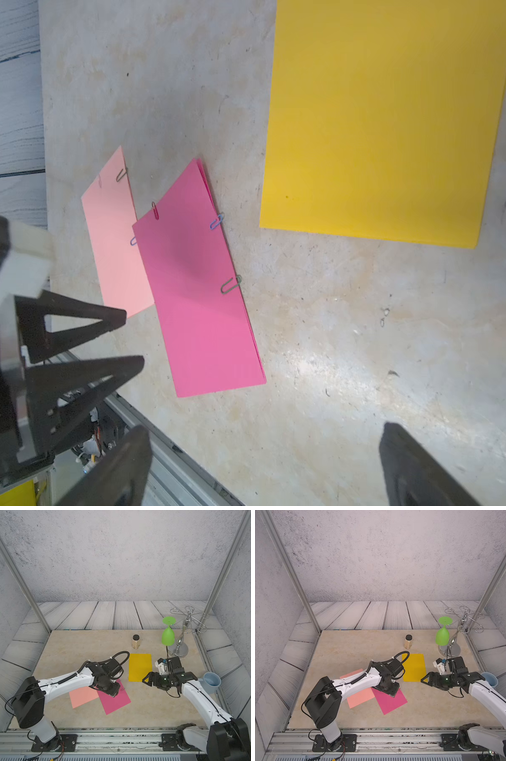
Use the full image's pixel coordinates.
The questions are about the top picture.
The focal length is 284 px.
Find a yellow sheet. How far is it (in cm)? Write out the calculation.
Position in the image: (384, 118)
Edge pixels: (270, 106), (498, 124)
Apparent size = √((498 - 270)² + (124 - 106)²) = 229 px
Real size ≈ 14.5 cm
Distance from the camera = focal length × real size / apparent size = 284 × 14.5 / 229 = 18.0 cm
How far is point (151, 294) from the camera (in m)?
0.347
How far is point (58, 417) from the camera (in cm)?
18.6
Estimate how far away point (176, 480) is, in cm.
33.9
